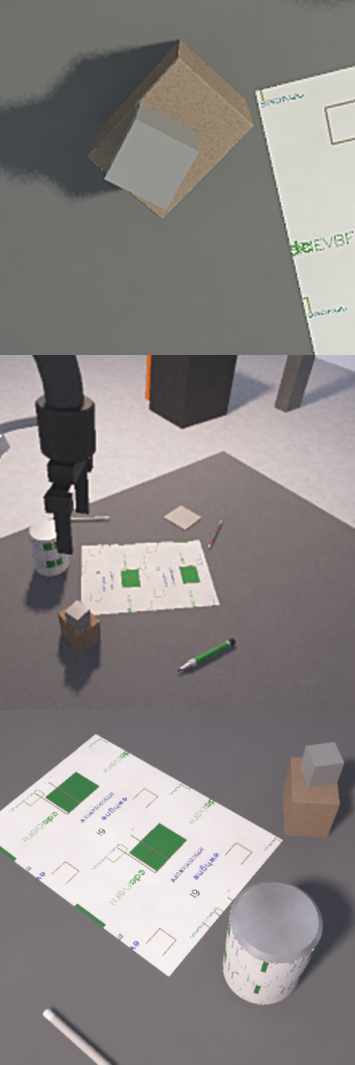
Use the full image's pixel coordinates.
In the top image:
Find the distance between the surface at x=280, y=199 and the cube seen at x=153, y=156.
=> 5.0 inches.
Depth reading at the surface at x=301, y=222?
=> 16.0 inches.
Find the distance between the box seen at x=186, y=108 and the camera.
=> 12.8 inches.
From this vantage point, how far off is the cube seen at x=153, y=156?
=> 11.8 inches.
